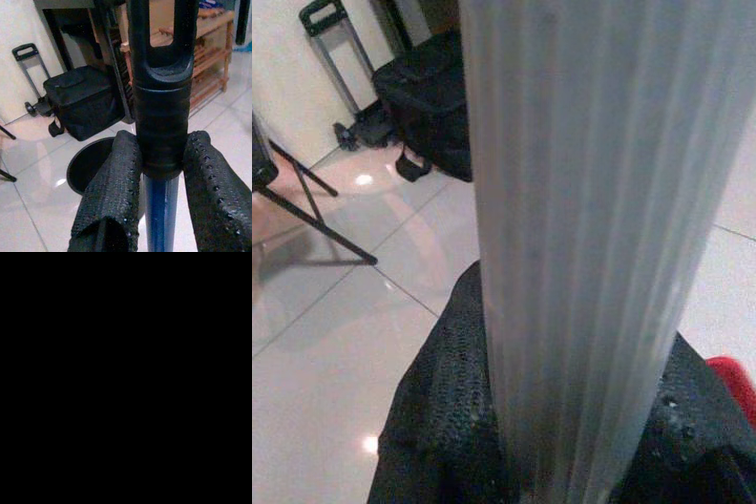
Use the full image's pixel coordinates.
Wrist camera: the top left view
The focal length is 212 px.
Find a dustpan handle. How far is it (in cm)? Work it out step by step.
Location: (161, 104)
Endpoints: (133, 87), (190, 90)
Span in the image = √((190 - 133)² + (90 - 87)²) = 57 px
Physical span ≈ 2.1 cm
Depth = focal length · physical span / span in the image = 212 · 2.1 / 57 = 7.8 cm
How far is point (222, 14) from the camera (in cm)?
106.3
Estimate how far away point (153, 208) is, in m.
0.113
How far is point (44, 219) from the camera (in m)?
0.847
